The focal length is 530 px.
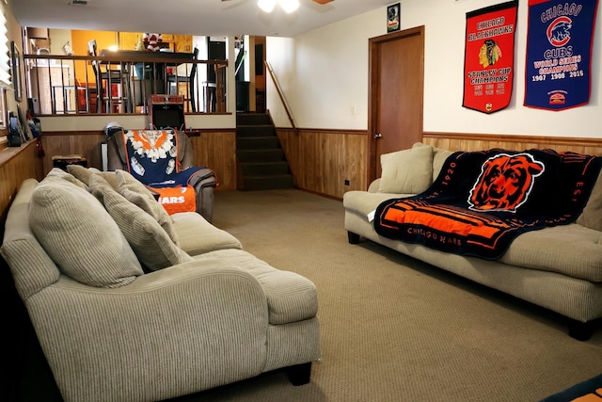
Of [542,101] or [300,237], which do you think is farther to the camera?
[300,237]

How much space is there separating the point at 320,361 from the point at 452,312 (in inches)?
41.1

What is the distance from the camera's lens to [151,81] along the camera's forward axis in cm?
771

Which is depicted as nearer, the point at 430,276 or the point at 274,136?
the point at 430,276

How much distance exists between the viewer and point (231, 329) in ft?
6.73

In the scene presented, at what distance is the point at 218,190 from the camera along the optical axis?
26.9 ft

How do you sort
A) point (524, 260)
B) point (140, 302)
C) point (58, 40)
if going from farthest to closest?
point (58, 40), point (524, 260), point (140, 302)

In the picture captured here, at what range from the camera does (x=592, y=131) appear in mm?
3904

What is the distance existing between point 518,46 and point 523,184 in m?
1.38

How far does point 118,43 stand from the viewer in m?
11.7

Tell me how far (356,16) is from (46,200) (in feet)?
18.1

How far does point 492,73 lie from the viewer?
466cm

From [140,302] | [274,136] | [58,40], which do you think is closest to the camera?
[140,302]

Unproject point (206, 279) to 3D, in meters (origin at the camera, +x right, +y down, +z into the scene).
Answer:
(-0.36, 0.30, 2.01)

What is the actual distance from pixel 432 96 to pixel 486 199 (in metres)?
1.80

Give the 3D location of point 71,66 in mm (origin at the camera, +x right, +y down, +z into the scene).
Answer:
(-4788, -2812, 11023)

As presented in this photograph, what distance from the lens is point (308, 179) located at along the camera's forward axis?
816cm

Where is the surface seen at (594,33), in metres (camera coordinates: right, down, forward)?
(2.12, -1.21, 3.80)

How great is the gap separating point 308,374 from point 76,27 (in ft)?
21.9

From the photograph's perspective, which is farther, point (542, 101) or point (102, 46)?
point (102, 46)

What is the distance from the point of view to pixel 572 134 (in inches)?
159

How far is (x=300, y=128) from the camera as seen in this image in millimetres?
8281

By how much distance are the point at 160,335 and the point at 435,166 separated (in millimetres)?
3330
